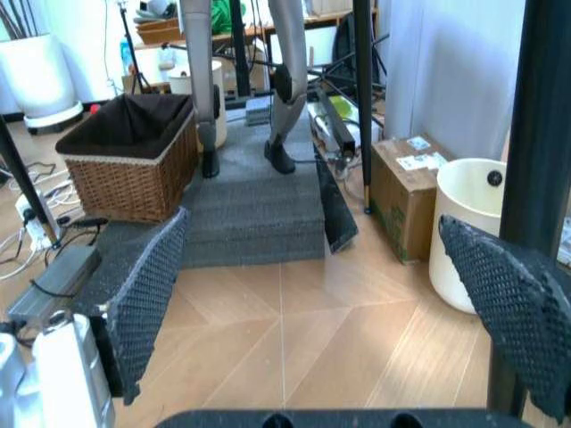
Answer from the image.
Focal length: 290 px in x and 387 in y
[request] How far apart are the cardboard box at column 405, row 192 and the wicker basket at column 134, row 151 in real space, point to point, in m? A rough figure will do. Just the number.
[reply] 0.84
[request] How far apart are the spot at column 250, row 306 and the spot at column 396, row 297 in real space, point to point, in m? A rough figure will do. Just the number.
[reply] 0.43
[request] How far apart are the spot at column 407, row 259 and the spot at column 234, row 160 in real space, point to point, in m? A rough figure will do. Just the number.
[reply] 0.77
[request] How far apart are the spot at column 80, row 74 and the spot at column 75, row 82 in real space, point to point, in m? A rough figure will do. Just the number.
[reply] 0.08
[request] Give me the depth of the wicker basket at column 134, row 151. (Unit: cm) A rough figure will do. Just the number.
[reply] 91
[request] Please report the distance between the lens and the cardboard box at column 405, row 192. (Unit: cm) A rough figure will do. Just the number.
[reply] 85
